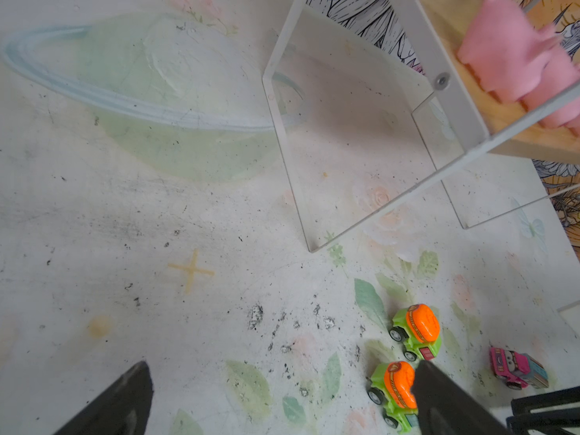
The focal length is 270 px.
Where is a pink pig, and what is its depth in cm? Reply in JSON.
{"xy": [507, 51], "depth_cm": 12.6}
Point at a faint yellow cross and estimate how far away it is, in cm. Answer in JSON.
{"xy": [190, 268], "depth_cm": 19.9}
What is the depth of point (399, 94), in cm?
46.4
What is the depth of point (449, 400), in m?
0.08
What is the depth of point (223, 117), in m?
0.27
